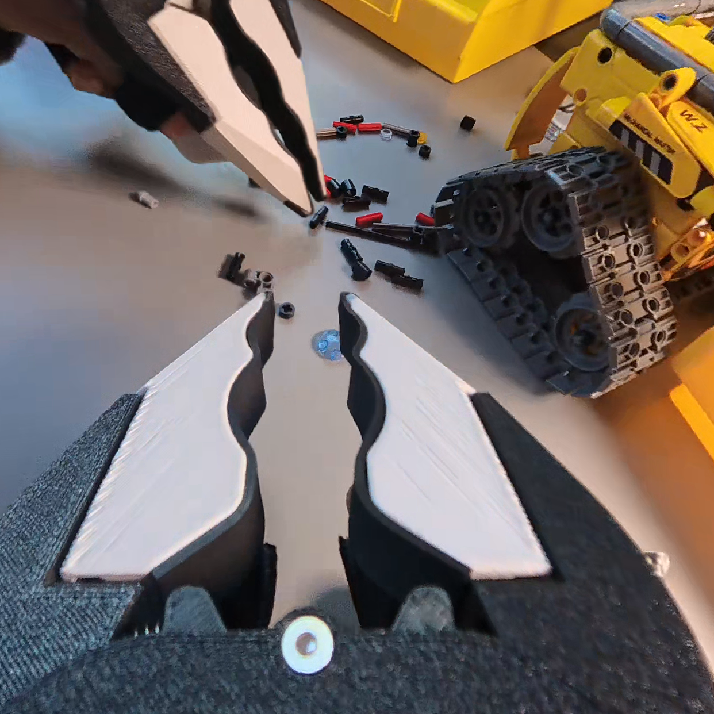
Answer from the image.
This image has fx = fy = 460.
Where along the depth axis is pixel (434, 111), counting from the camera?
Around 336 millimetres.
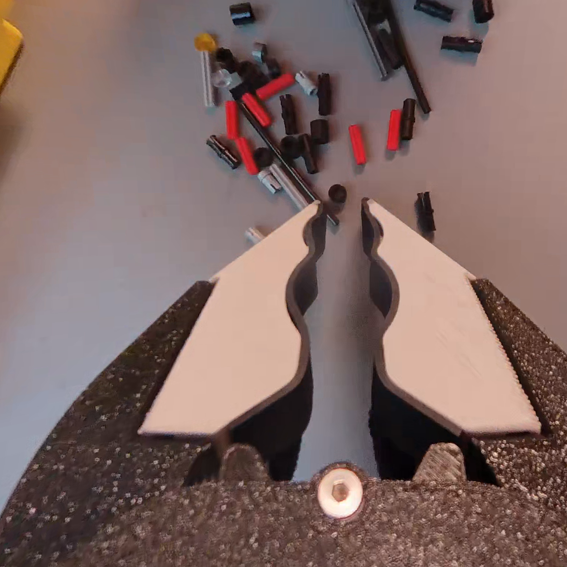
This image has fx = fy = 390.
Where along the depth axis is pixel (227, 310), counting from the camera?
Around 92 millimetres.
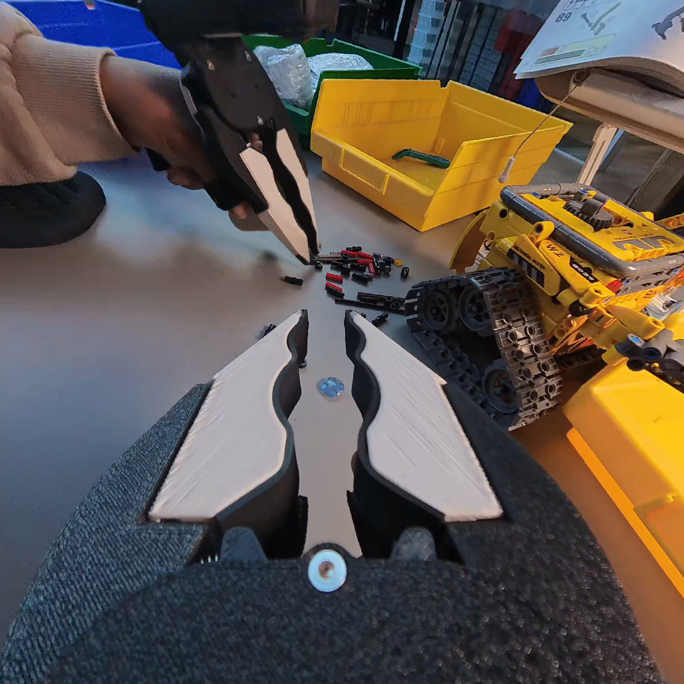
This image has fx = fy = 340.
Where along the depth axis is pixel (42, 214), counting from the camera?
Around 278 millimetres.
